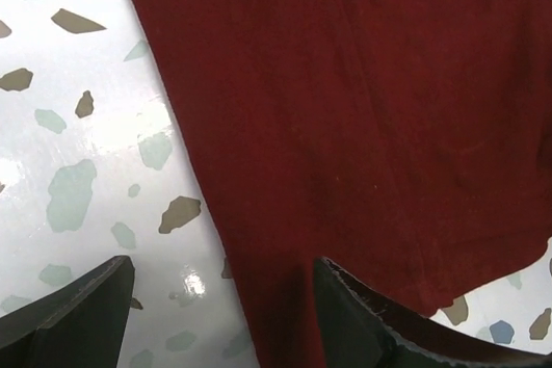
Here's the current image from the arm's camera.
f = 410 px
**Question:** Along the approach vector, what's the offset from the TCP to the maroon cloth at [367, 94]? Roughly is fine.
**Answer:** 3 in

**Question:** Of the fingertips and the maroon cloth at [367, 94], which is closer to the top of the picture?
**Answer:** the maroon cloth at [367, 94]

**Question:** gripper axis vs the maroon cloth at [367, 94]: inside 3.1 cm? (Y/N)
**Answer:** N

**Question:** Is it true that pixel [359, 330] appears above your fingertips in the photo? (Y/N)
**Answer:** N

